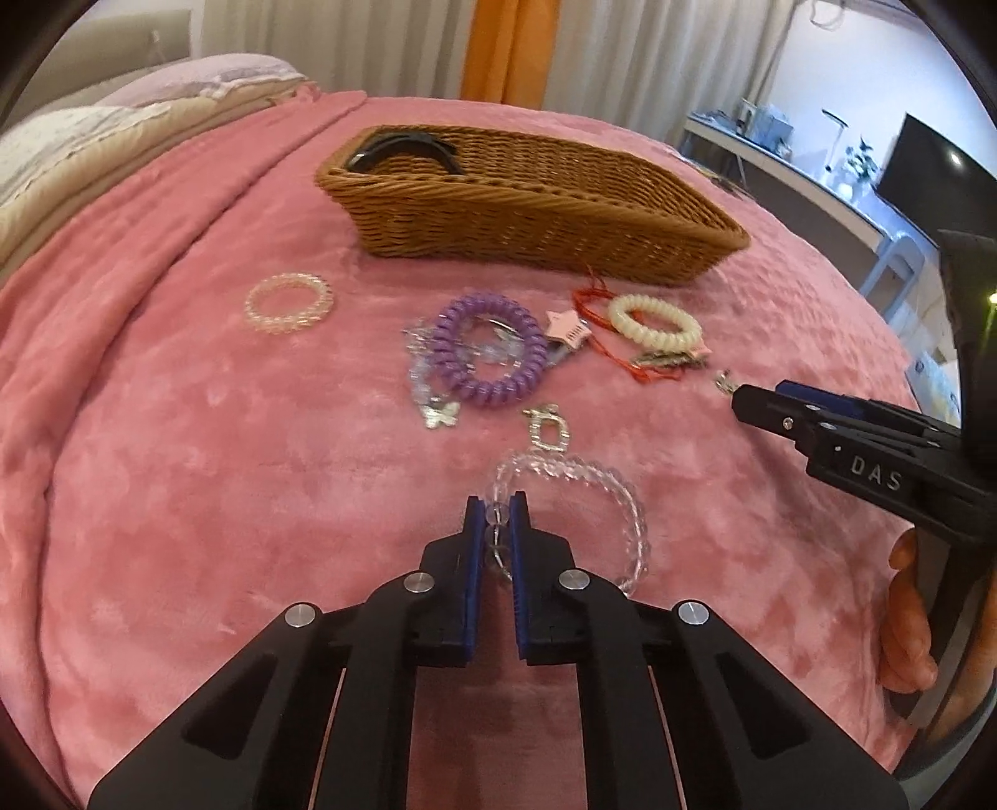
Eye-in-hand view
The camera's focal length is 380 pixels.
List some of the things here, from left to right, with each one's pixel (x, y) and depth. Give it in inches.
purple spiral hair tie: [455, 374]; 6.0 in
brown wicker basket: [548, 202]; 6.8 in
pink star hair clip: [566, 329]; 7.1 in
cream spiral hair tie: [619, 309]; 7.9 in

